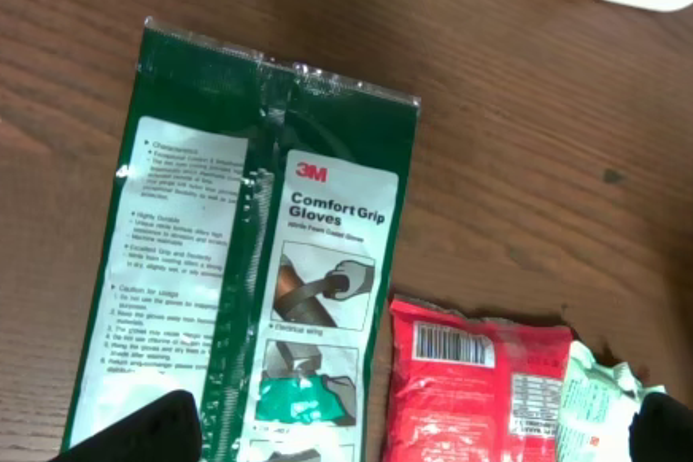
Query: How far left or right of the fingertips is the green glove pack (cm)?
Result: 8.0 centimeters left
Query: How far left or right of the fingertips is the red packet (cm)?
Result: 3.5 centimeters right
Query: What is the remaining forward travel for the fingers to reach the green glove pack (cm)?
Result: approximately 14.2 centimeters
